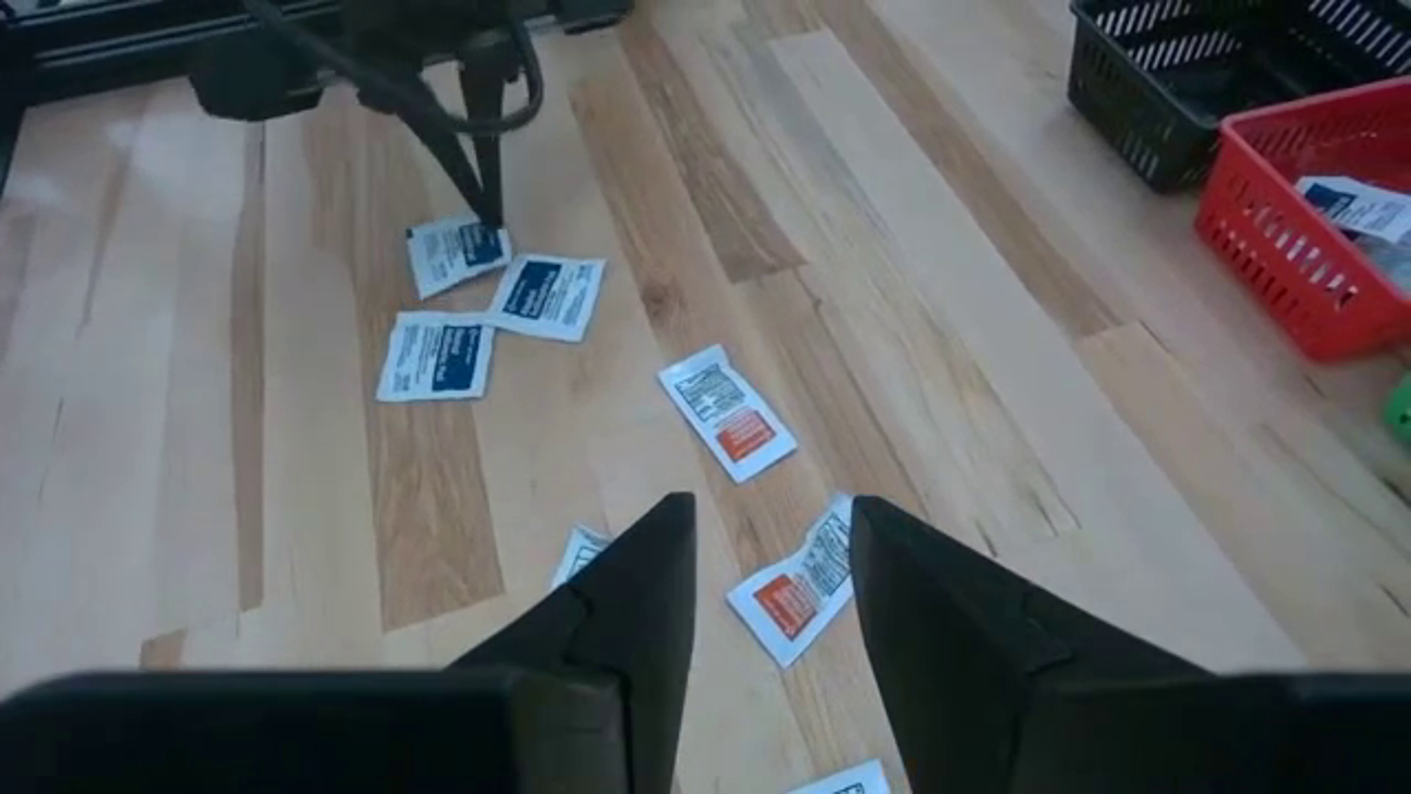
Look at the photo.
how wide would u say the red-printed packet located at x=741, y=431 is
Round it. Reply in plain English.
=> I'd estimate 3 cm.
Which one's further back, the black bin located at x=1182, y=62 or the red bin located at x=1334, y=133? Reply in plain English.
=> Farther: the black bin
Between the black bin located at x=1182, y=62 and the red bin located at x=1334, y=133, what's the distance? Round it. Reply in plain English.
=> It's about 11 cm.
